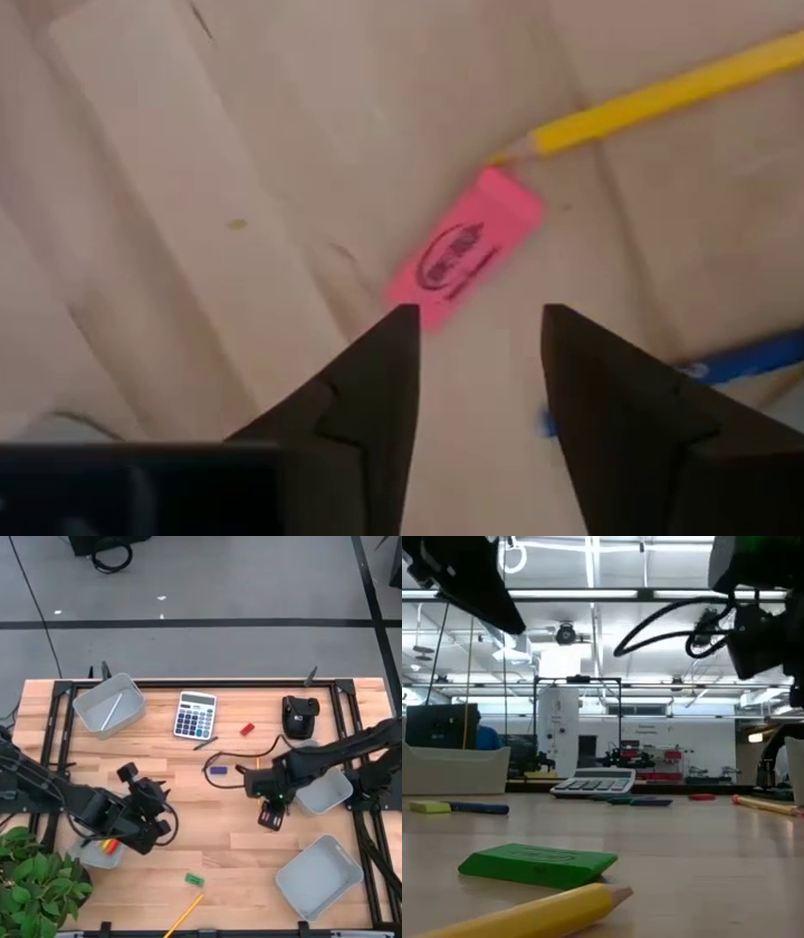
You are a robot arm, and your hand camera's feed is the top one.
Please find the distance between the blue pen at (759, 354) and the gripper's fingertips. 3.4 inches
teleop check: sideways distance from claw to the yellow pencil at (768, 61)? 2.6 inches to the right
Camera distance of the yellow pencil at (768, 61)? 5.0 inches
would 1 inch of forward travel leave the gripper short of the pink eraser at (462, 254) yep
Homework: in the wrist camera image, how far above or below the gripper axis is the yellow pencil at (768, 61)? 1.9 inches up
